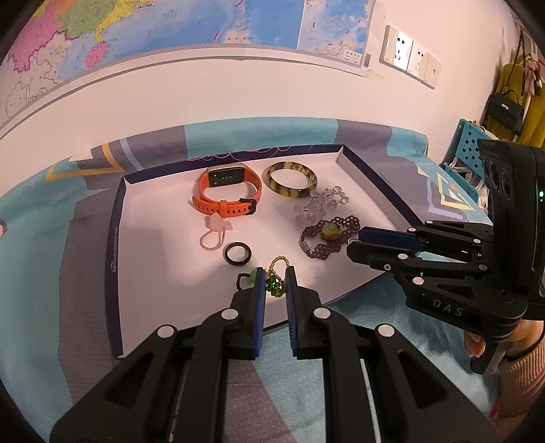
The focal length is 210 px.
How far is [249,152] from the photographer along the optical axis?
23.7 cm

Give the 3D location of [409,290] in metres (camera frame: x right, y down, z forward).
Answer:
(0.081, 0.042, 0.101)

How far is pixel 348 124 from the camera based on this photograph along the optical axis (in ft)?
1.14

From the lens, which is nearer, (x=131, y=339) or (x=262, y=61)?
(x=131, y=339)

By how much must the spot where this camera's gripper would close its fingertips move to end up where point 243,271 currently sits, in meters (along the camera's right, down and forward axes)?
(-0.024, 0.007, 0.034)

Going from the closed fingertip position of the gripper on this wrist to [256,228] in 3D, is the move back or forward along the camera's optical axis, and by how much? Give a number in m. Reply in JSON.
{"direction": "forward", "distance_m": 0.066}

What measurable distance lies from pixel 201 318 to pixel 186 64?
0.28 meters

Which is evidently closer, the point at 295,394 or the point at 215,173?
the point at 295,394

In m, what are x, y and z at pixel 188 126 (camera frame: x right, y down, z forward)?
(-0.116, -0.127, 0.248)

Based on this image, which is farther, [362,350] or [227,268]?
[227,268]

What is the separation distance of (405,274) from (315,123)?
28.5 centimetres

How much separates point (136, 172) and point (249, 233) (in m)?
0.14

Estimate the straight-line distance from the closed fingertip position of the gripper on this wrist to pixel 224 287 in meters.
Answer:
0.05

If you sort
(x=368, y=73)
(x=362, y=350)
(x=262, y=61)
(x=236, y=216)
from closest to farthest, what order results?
(x=362, y=350) < (x=236, y=216) < (x=262, y=61) < (x=368, y=73)

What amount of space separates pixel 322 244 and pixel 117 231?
188mm

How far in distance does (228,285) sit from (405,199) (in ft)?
0.90

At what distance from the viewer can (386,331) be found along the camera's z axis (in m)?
0.06

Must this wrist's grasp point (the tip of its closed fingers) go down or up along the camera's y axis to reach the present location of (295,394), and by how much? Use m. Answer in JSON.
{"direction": "down", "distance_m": 0.083}

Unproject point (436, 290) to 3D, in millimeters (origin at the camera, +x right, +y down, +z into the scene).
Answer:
(89, 39, 84)

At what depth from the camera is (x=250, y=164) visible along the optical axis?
0.24 m

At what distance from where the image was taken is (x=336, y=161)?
0.30m

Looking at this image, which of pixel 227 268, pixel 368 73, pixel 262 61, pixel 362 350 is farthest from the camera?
pixel 368 73

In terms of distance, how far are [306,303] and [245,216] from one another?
0.13 metres

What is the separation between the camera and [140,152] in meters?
0.23

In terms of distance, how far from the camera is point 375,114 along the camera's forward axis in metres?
0.36

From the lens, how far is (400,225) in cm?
22.1

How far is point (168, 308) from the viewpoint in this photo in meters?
0.13
